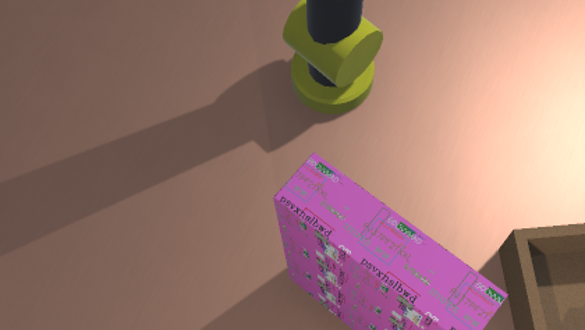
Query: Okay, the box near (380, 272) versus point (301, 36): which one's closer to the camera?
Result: box near (380, 272)
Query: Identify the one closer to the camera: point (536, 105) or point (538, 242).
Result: point (538, 242)
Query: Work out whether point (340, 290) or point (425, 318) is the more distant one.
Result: point (340, 290)
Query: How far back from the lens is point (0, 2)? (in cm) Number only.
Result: 102.3
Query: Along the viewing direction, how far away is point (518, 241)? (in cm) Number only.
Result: 76.9
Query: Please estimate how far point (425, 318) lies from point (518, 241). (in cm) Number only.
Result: 25.9
